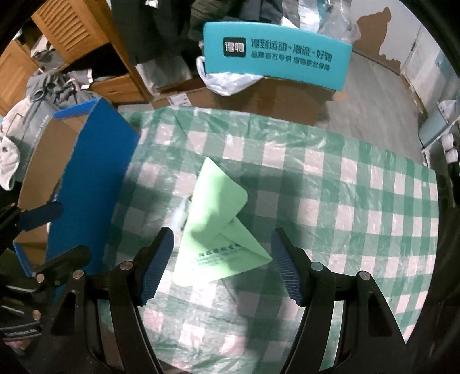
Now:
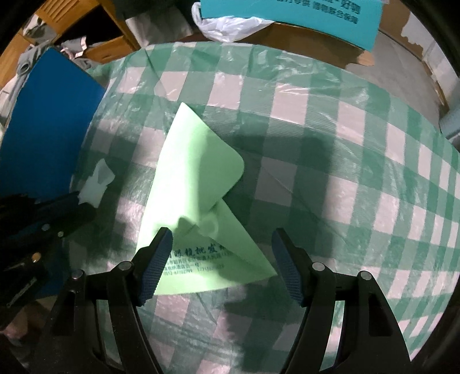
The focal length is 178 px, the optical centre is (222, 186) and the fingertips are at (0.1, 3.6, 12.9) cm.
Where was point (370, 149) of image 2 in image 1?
[328, 177]
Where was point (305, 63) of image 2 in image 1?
[283, 126]
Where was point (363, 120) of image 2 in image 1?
[322, 159]
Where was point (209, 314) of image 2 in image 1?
[230, 294]
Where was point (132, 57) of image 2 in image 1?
[162, 115]
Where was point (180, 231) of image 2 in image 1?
[210, 237]
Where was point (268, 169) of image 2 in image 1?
[262, 197]
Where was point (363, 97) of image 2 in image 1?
[322, 144]
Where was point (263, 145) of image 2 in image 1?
[258, 183]
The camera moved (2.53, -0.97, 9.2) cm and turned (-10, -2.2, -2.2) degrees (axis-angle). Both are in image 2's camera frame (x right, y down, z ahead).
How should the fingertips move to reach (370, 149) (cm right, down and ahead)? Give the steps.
In image 1: (328, 177)
Lens distortion: too large to triangulate
Estimated depth ≈ 11.6 cm
Right of the camera ≈ 13.3 cm
Down from the camera ≈ -3.3 cm
From the fingertips = (right, down, depth) − fingertips = (13.3, -3.3, 11.6) − (0.1, 3.6, 12.9) = (13.2, -6.9, -1.3) cm
Between the fingers? no
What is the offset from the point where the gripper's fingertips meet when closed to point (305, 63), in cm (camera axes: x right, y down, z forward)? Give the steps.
In image 1: (283, 126)
Lens distortion: too large to triangulate
Estimated depth ≈ 12.0 cm
Right of the camera ≈ 7.5 cm
Down from the camera ≈ -11.2 cm
From the fingertips = (right, down, depth) − fingertips = (7.5, -11.2, 12.0) − (0.1, 3.6, 12.9) = (7.4, -14.8, -0.9) cm
Between the fingers? no
